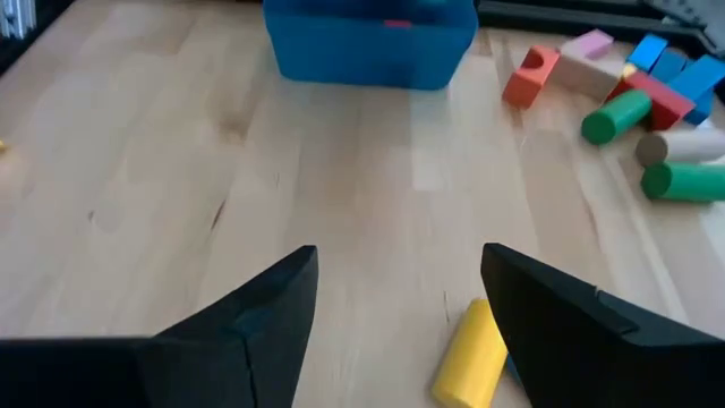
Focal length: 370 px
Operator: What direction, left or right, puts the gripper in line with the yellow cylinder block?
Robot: Right
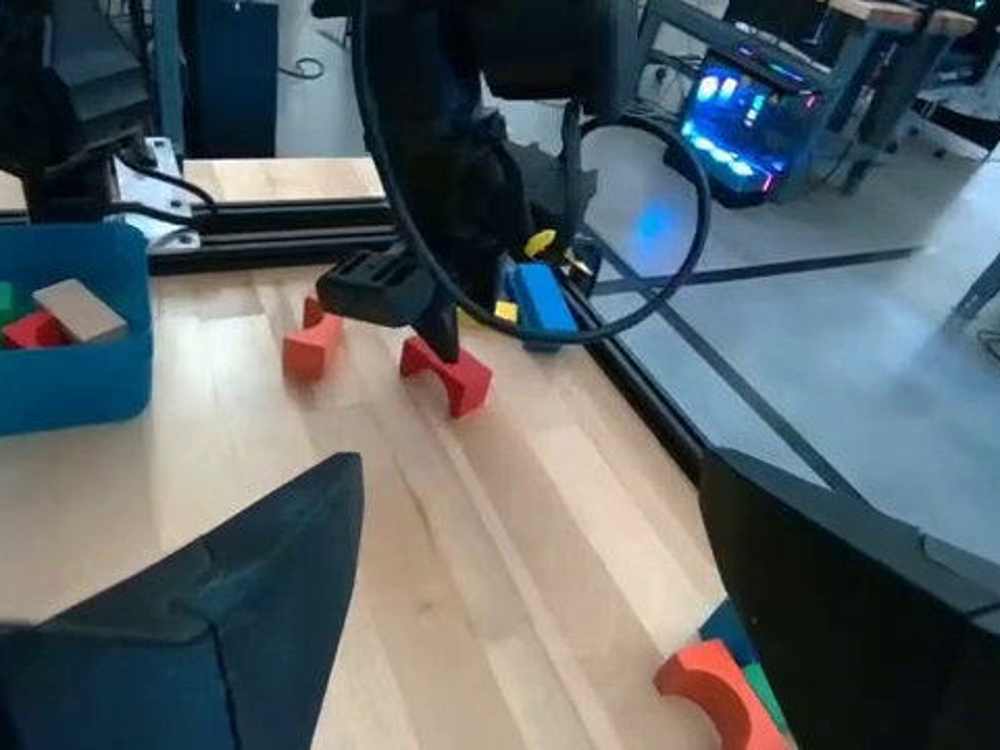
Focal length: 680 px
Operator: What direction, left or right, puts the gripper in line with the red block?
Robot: Left
